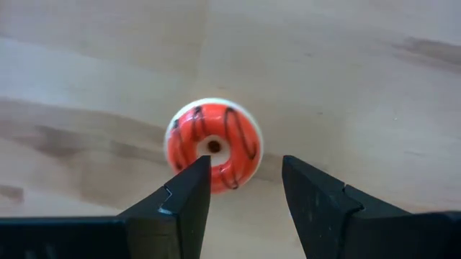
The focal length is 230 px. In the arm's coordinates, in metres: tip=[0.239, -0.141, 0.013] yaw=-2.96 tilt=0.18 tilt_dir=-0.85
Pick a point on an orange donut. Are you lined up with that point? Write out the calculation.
Orange donut: pixel (215, 144)
Where the gripper would land: (251, 160)
Gap right in the picture ≈ -0.019 m
Gap up in the picture ≈ 0.008 m
Picture right, in the arm's axes = (cos(yaw), sin(yaw)) = (cos(-2.96), sin(-2.96)) = (-0.984, -0.181)
Picture up, in the arm's axes = (-sin(yaw), cos(yaw)) = (0.181, -0.984)
Move = gap right * picture right + gap up * picture up = -0.019 * (-0.984, -0.181) + 0.008 * (0.181, -0.984) = (0.020, -0.004) m
New position = tip + move = (0.239, -0.141) + (0.020, -0.004) = (0.259, -0.145) m
Length of the move = sqrt(0.020^2 + (-0.004)^2) = 0.02040 m
Lined up (within 0.02 m)? 0.02040 >= 0.02, so no
